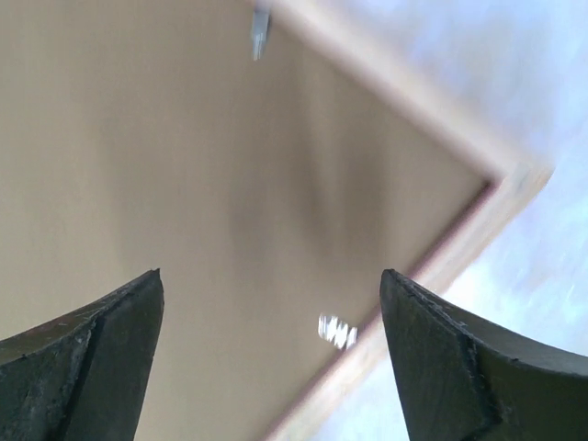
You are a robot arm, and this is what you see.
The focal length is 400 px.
What depth would a depth sensor at the camera report for point x=513, y=262?
20.2 cm
What depth would a depth sensor at the camera report for point x=165, y=365?
24.1 cm
What depth would a depth sensor at the camera report for point x=537, y=220?
19.7 cm
What depth would a depth sensor at the camera report for point x=549, y=170?
19.3 cm
What depth would a depth sensor at the camera report for point x=304, y=53?
19.9 cm
